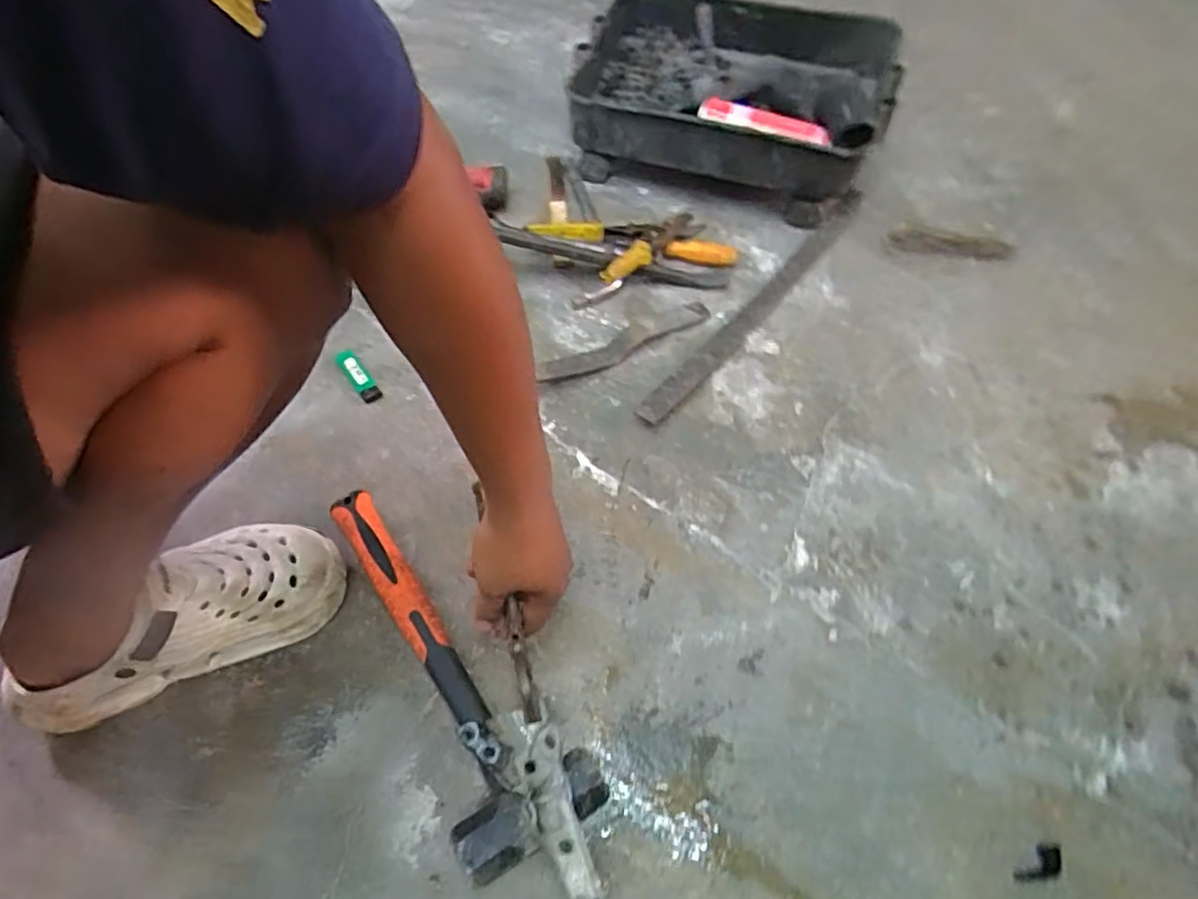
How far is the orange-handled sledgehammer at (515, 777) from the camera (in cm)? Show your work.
Edges: (353, 491), (498, 878)
Actual size across the view ≈ 38.5 cm
Size in pixels = sqrt((498 - 353)^2 + (878 - 491)^2) = 413 px
Focal length ≈ 650 px
Distance = focal length * actual size / size in pixels = 650 * 38.5 / 413 = 60.6 cm
